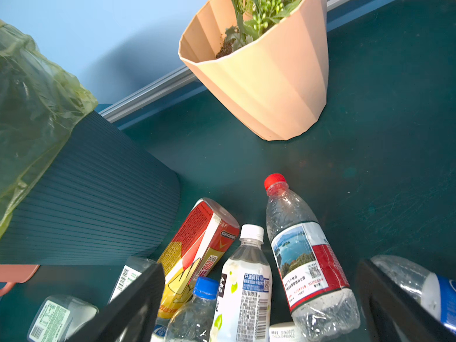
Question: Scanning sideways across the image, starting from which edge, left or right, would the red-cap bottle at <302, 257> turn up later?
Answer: left

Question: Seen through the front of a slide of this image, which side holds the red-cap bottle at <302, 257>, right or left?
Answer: right

